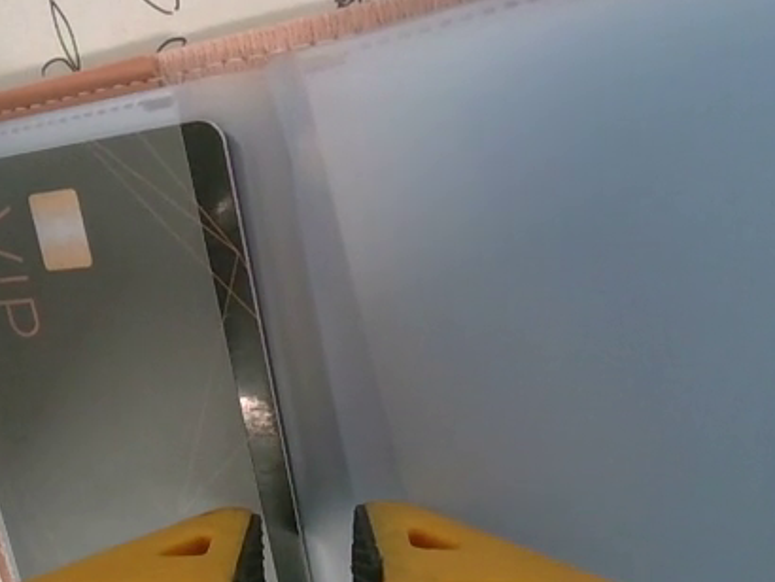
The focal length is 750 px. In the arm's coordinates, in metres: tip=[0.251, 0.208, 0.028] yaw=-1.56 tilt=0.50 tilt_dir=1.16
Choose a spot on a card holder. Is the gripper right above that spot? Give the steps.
Card holder: pixel (605, 254)
Spot straight below the gripper: (349, 491)
Gap right in the picture ≈ 0.030 m
Gap up in the picture ≈ 0.038 m
Picture right, in the arm's axes = (cos(yaw), sin(yaw)) = (cos(-1.56), sin(-1.56)) = (0.011, -1.000)
Picture up, in the arm's axes = (-sin(yaw), cos(yaw)) = (1.000, 0.011)
Move = gap right * picture right + gap up * picture up = 0.030 * (0.011, -1.000) + 0.038 * (1.000, 0.011) = (0.038, -0.030) m
Target = tip + move = (0.251, 0.208) + (0.038, -0.030) = (0.289, 0.178) m
Length of the move = sqrt(0.038^2 + (-0.030)^2) = 0.048 m
Lined up (within 0.02 m)? 0.048 >= 0.02, so no
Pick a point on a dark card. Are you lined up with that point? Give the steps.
Dark card: pixel (76, 367)
Spot straight below the gripper: (349, 491)
Gap right in the picture ≈ -0.044 m
Gap up in the picture ≈ 0.013 m
Picture right, in the arm's axes = (cos(yaw), sin(yaw)) = (cos(-1.56), sin(-1.56)) = (0.011, -1.000)
Picture up, in the arm's axes = (-sin(yaw), cos(yaw)) = (1.000, 0.011)
Move = gap right * picture right + gap up * picture up = -0.044 * (0.011, -1.000) + 0.013 * (1.000, 0.011) = (0.013, 0.044) m
Target = tip + move = (0.251, 0.208) + (0.013, 0.044) = (0.264, 0.252) m
Length of the move = sqrt(0.013^2 + 0.044^2) = 0.046 m
Lined up (within 0.02 m)? 0.046 >= 0.02, so no
